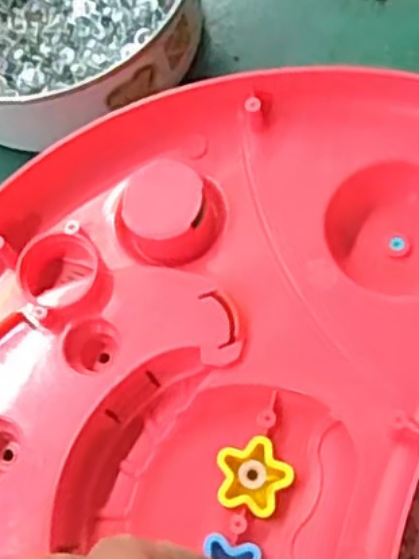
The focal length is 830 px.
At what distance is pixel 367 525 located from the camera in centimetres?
27.5

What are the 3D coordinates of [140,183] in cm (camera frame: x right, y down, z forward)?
(-2.6, -3.6, 31.1)

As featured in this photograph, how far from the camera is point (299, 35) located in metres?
0.39

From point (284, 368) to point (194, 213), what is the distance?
0.07 m

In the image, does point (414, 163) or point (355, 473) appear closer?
point (355, 473)

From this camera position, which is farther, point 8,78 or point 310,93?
point 8,78

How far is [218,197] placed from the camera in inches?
12.85

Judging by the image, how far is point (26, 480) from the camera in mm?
300

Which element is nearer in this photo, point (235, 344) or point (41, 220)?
point (235, 344)

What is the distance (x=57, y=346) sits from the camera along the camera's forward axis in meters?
0.31

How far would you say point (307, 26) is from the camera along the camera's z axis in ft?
1.26

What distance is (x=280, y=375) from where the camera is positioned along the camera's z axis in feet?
0.97

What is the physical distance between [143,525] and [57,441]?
43mm

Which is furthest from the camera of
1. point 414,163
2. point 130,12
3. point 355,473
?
point 130,12

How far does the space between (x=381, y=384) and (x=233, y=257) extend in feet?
0.24

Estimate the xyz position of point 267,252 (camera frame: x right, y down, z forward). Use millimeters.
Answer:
(22, -10, 312)

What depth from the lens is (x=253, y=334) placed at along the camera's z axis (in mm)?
300

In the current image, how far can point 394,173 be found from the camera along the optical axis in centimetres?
32.3

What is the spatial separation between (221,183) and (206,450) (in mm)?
104

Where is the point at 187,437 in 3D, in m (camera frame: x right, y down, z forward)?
(-0.008, 0.057, 0.301)

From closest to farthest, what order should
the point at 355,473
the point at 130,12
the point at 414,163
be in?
the point at 355,473, the point at 414,163, the point at 130,12
